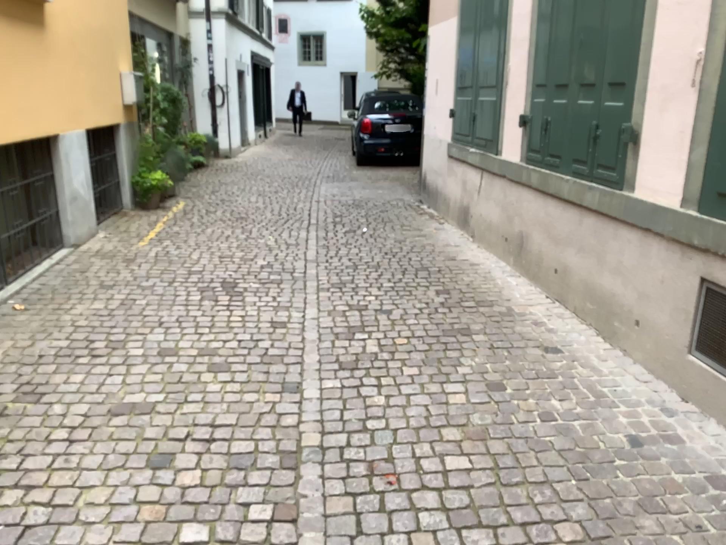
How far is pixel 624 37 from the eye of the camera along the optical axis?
3.23 meters

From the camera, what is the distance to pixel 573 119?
3.81m

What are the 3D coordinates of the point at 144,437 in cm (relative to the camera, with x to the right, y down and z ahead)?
(-92, 71, 256)

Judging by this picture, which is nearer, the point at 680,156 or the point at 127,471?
the point at 127,471

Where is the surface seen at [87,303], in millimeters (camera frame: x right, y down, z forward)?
(-1869, 215, 4129)

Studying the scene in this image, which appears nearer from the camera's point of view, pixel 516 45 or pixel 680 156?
pixel 680 156

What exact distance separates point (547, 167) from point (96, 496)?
348 centimetres

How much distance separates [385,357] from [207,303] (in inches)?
58.8

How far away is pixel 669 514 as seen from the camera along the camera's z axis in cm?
206

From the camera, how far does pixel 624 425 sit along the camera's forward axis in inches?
103

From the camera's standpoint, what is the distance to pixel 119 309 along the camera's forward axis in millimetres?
4043

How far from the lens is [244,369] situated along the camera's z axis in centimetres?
321

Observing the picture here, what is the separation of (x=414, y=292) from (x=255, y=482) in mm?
2394

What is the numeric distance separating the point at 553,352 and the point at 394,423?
1184 millimetres

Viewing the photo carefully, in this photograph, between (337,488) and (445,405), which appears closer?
(337,488)

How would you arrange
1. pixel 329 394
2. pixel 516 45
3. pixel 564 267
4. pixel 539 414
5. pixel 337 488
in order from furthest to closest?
pixel 516 45
pixel 564 267
pixel 329 394
pixel 539 414
pixel 337 488

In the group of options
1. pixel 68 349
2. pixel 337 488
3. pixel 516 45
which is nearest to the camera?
pixel 337 488

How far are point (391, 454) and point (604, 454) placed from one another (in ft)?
2.83

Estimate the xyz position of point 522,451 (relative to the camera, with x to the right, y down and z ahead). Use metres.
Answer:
(0.68, 0.74, 2.46)

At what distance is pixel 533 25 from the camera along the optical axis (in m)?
4.46

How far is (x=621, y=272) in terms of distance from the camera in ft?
10.9

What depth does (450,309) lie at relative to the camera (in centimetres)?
407

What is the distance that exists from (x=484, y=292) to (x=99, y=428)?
2824 mm
